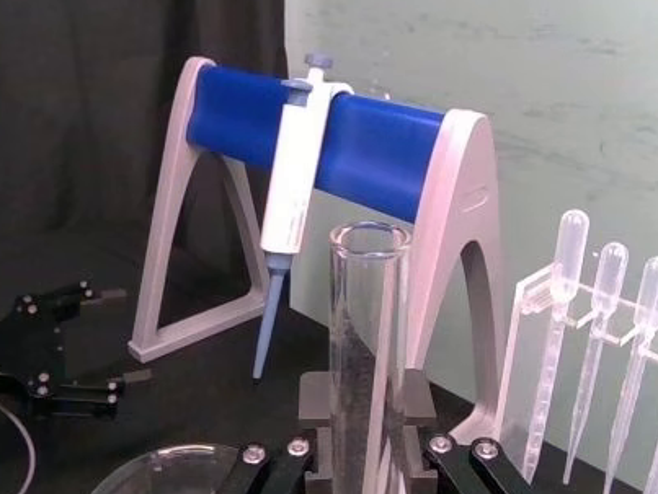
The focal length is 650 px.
* **the spot at column 250, row 346 camera range (inches):** 25.7
* **the spot at column 554, row 465 camera range (inches):** 20.6
* **the spot at column 146, row 276 camera range (inches):** 23.7
* **the spot at column 657, row 185 camera range (inches):** 27.4
